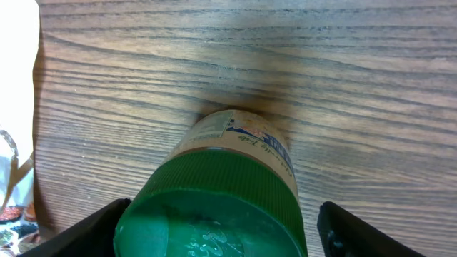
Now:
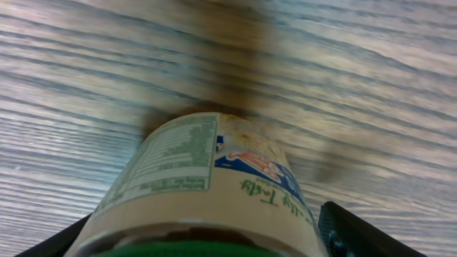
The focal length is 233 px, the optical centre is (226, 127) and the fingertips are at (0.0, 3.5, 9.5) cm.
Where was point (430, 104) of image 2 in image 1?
[389, 93]
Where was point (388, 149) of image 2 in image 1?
[365, 129]
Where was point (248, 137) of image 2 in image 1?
[251, 120]
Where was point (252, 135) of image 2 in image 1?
[254, 120]
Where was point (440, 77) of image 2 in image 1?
[390, 72]
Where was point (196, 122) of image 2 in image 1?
[220, 114]
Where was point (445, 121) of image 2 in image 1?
[405, 105]
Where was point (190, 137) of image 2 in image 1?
[216, 120]
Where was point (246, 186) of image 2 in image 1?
[240, 137]
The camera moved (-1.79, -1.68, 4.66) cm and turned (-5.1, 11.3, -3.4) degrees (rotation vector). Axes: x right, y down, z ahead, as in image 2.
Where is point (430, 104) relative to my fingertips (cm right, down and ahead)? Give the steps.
Same point in image 1: (389, 93)
Lens distortion: small
Without the rotation = (389, 93) rotated by (5.1, -11.3, 3.4) degrees = (332, 84)
Disparity in x = 332 - 430 = -98 px
Pixels from centre = 332 - 226 = 106 px
Depth = (focal length * move right - pixels from centre * move ahead) / disparity = (233 * (-1.79) - 106 * 4.66) / (-98) = (-417.07 - 493.96) / (-98) = -911.03 / (-98) = 9.3 cm
Right of the camera ≈ 8.3 cm
Down from the camera ≈ -0.9 cm
From the fingertips = (right, down, depth) - fingertips = (8.3, -0.9, 9.3) - (0.0, 3.5, 9.5) = (8.3, -4.4, -0.2) cm
Would the fingertips close on that exact spot? no
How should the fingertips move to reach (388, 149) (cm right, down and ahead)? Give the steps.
Same point in image 1: (365, 129)
Lens distortion: small
Without the rotation = (365, 129) rotated by (5.1, -11.3, 3.4) degrees = (309, 115)
Disparity in x = 309 - 388 = -79 px
Pixels from centre = 309 - 226 = 83 px
Depth = (focal length * move right - pixels from centre * move ahead) / disparity = (233 * (-1.79) - 83 * 4.66) / (-79) = (-417.07 - 386.78) / (-79) = -803.85 / (-79) = 10.2 cm
Right of the camera = (x - centre x) * depth / focal length = (388 - 226) * 10.2 / 233 = 7.1 cm
Down from the camera = (y - centre y) * depth / focal length = (149 - 127) * 10.2 / 233 = 1.0 cm
From the fingertips = (right, down, depth) - fingertips = (7.1, 1.0, 10.2) - (0.0, 3.5, 9.5) = (7.1, -2.5, 0.7) cm
Would the fingertips close on that exact spot? no
